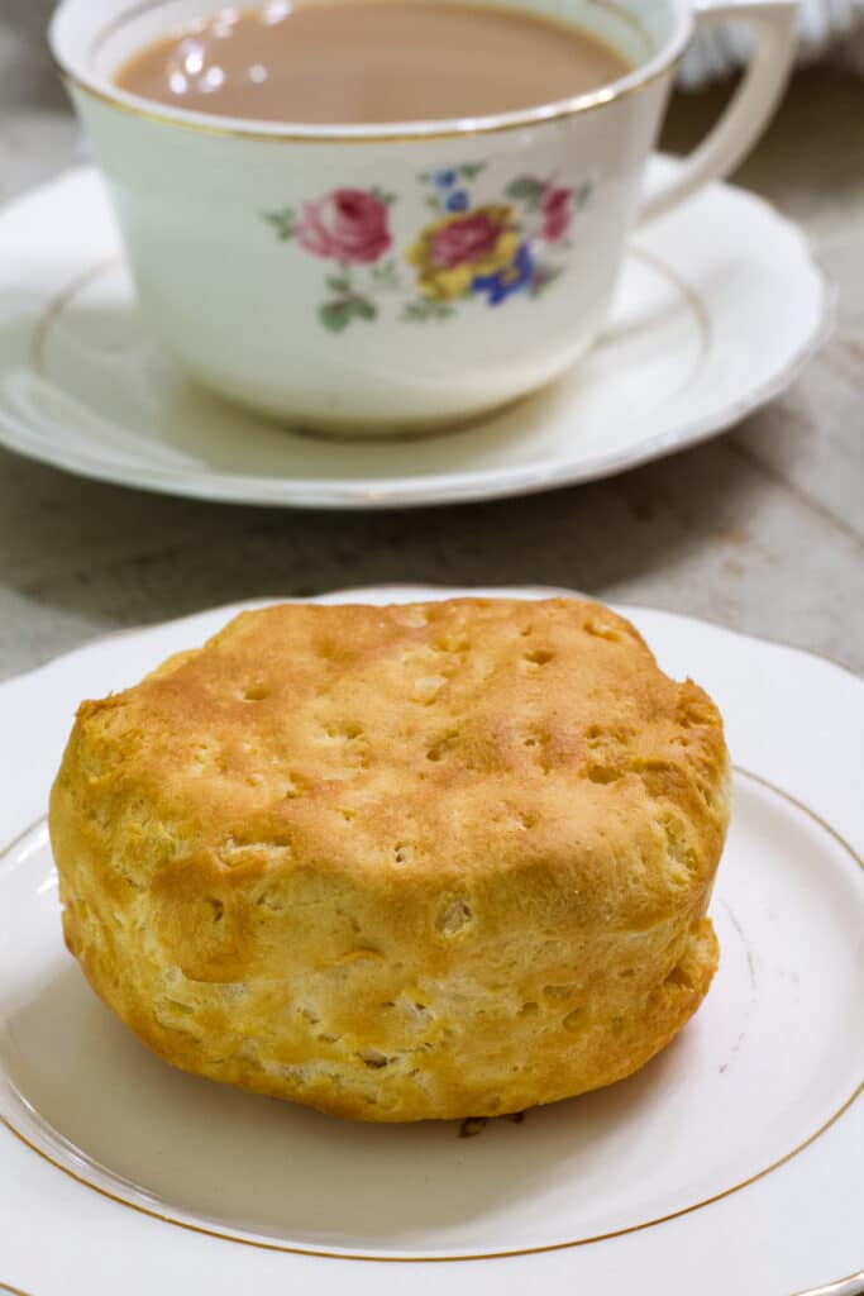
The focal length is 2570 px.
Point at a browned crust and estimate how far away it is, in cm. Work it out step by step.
Location: (397, 853)
Endpoints: (61, 863), (719, 848)
Apparent span = sqrt((719 - 61)**2 + (863 - 848)**2) = 658 px
True span ~ 7.2 cm
Distance = focal length * true span / apparent span = 2570 * 7.2 / 658 = 28.1 cm
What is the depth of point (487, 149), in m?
0.372
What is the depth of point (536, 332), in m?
0.394
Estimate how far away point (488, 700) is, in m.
0.291
